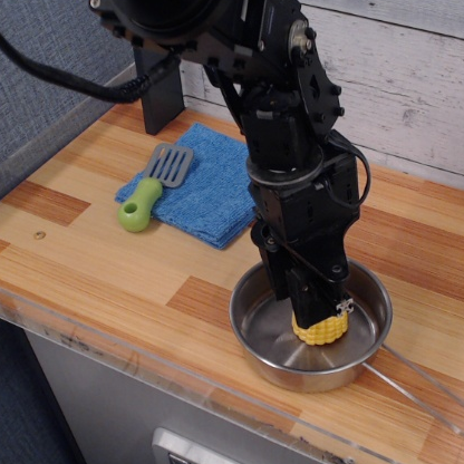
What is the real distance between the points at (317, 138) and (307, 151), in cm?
1.0
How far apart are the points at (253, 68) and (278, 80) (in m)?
0.018
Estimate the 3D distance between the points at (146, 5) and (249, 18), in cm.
5.3
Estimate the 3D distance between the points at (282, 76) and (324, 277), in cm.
10.4
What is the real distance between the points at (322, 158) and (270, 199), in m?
0.035
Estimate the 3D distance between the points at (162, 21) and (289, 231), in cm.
15.2
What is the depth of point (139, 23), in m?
0.225
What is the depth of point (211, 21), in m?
0.225
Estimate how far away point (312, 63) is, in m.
0.304
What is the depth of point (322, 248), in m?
0.356
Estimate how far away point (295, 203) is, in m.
0.345
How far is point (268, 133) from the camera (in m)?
0.322
